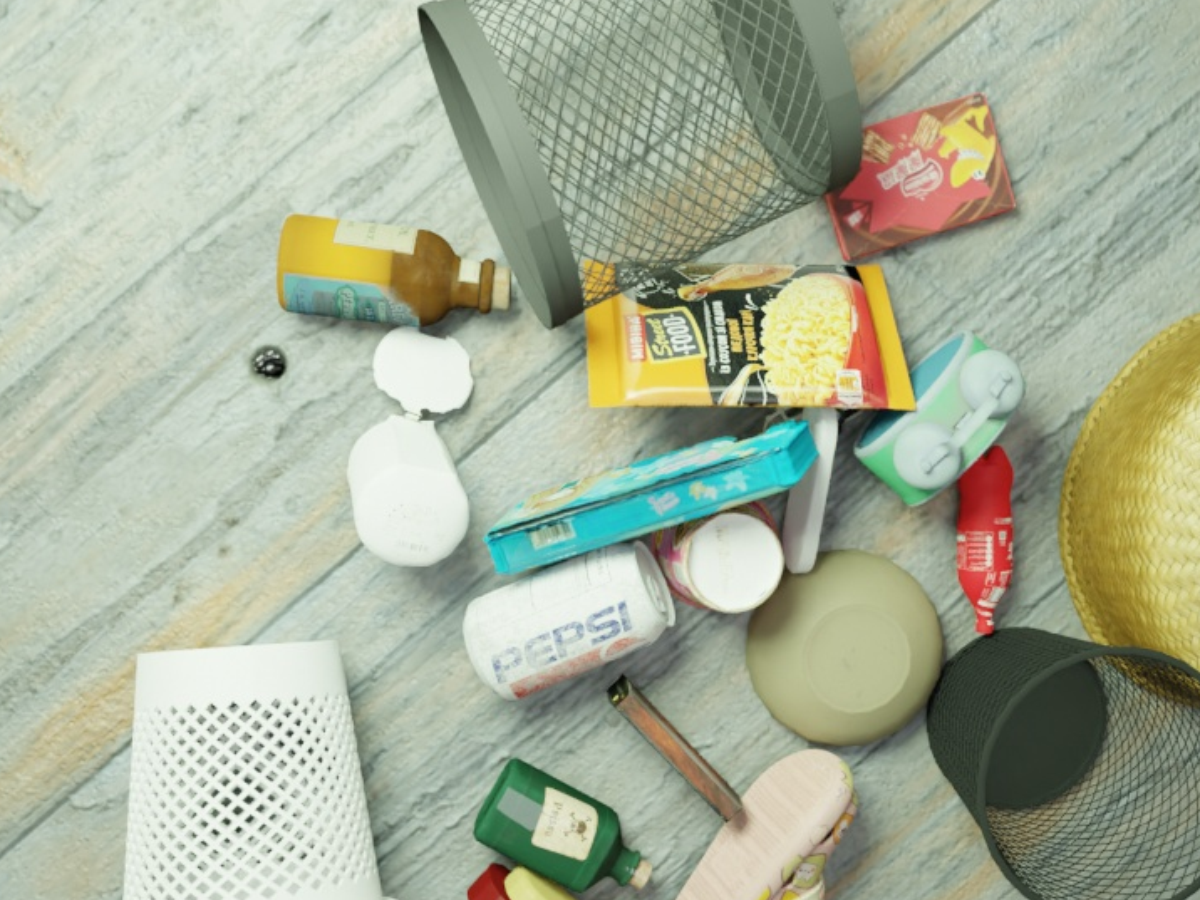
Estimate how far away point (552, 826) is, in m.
1.10
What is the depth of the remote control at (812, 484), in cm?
111.0
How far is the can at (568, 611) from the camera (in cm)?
109.6
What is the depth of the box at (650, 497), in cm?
106.2
